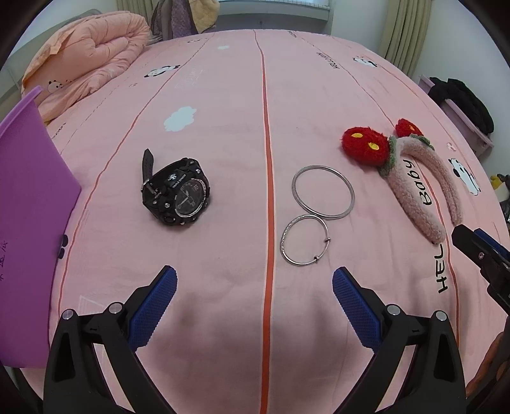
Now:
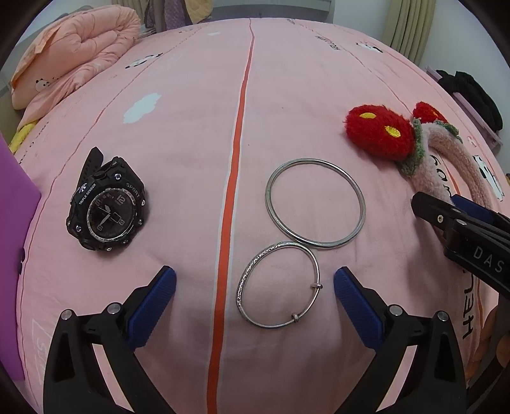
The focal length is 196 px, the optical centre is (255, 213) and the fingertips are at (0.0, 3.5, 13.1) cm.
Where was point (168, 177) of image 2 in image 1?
[222, 175]
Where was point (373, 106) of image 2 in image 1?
[361, 128]
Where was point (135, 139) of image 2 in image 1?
[184, 145]
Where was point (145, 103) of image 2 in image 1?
[183, 115]
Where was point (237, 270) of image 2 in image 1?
[279, 231]
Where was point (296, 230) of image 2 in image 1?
[313, 207]
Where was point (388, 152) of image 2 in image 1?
[370, 160]
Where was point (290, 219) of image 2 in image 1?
[308, 202]
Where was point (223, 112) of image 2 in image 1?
[253, 129]
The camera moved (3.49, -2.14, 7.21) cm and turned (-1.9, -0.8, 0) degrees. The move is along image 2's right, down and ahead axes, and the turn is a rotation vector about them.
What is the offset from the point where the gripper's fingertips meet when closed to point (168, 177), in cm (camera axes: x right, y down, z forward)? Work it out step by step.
In image 1: (222, 175)
Lens distortion: too large to triangulate
Estimated depth ≈ 14.3 cm
Right of the camera ≈ -6.9 cm
Down from the camera ≈ -2.8 cm
Offset = (right, down, depth) − fingertips = (-6.9, -2.8, 14.3) − (0.0, 3.5, 13.1) = (-6.9, -6.3, 1.2) cm
Between the fingers? no
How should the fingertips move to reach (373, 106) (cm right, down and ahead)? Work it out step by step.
In image 1: (361, 128)
Lens distortion: too large to triangulate
Estimated depth ≈ 13.4 cm
Right of the camera ≈ 10.7 cm
Down from the camera ≈ -9.7 cm
Offset = (right, down, depth) − fingertips = (10.7, -9.7, 13.4) − (0.0, 3.5, 13.1) = (10.7, -13.2, 0.3) cm
Between the fingers? no
